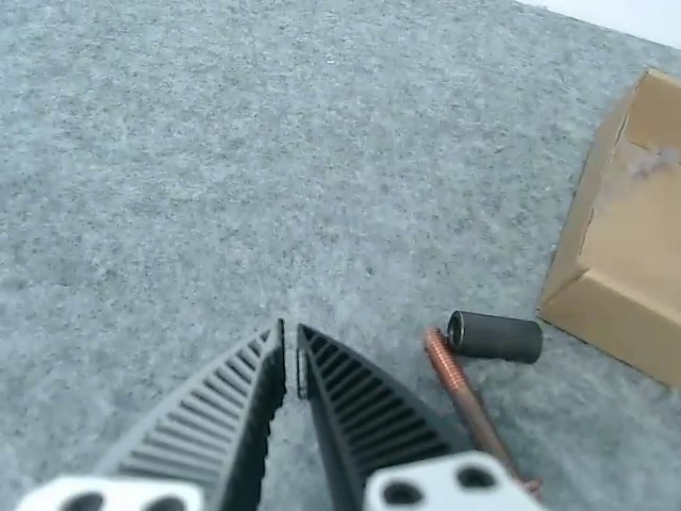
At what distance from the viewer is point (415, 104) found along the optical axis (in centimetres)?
27.4

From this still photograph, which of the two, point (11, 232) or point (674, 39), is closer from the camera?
point (11, 232)

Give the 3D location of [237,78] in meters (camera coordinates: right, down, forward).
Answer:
(-0.058, -0.103, 0.273)

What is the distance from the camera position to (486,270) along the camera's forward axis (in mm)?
220

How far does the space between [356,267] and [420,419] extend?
128 millimetres

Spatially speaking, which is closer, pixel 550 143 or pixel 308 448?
pixel 308 448

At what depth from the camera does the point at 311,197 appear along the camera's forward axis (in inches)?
9.18

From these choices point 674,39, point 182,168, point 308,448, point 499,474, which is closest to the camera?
point 499,474

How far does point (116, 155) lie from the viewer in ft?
0.775

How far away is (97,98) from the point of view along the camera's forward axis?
0.841 ft

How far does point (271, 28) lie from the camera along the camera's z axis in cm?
29.9

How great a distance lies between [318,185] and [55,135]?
5.26 inches

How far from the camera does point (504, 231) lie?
23.3 cm

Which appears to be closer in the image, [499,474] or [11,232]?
[499,474]

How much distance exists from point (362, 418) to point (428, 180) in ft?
0.570

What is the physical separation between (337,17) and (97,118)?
6.37 inches

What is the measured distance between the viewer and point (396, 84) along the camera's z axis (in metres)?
0.281

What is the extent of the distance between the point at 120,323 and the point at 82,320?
0.049ft

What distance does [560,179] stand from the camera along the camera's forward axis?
25.5 centimetres

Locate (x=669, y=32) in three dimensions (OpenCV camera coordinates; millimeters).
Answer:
(243, -167, 351)

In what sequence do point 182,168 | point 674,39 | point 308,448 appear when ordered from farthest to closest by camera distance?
point 674,39
point 182,168
point 308,448

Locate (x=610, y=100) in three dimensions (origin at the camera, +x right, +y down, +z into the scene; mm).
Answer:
(164, -97, 293)

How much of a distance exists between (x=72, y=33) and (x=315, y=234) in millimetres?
199
